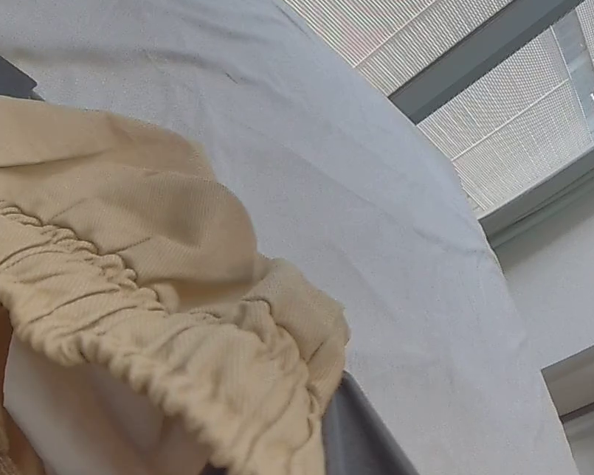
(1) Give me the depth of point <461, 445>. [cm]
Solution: 49.5 cm
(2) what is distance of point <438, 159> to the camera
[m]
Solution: 1.430 m
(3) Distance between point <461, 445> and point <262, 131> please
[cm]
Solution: 52.3 cm
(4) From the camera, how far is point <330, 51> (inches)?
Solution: 40.6 in
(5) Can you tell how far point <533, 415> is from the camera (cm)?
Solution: 79.8 cm
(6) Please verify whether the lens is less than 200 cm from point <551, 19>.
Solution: Yes
